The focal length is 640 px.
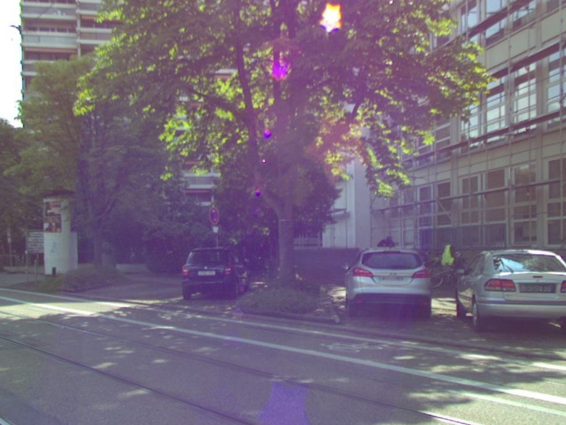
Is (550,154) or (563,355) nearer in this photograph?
(563,355)

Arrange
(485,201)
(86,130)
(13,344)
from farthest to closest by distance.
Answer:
(86,130) > (485,201) > (13,344)

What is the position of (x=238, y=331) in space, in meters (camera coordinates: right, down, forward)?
(-0.81, 2.11, 11.56)

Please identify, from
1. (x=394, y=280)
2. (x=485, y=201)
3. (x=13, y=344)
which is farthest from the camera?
(x=485, y=201)

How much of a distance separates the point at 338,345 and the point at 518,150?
52.3ft

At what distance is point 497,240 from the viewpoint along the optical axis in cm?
2161

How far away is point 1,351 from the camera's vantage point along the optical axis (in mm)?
8800

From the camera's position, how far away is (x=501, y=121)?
24.3 meters

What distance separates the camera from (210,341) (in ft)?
32.0

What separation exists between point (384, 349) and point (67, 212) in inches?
932

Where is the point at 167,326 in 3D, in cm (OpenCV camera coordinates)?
(-225, 214, 1218)

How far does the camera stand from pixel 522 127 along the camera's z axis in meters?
22.2

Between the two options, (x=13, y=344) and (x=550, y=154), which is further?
(x=550, y=154)

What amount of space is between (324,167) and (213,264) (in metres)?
6.04

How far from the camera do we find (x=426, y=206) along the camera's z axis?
29.0 m

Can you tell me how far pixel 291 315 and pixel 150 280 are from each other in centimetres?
1774

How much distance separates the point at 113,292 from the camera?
76.3ft

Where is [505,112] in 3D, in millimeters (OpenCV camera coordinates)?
(8027, -3475, 24007)

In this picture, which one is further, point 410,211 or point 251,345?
point 410,211

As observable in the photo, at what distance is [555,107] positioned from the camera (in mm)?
22094

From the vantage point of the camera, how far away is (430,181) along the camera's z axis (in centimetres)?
2933

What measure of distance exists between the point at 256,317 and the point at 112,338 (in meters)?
4.28

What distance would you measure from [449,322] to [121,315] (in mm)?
7118
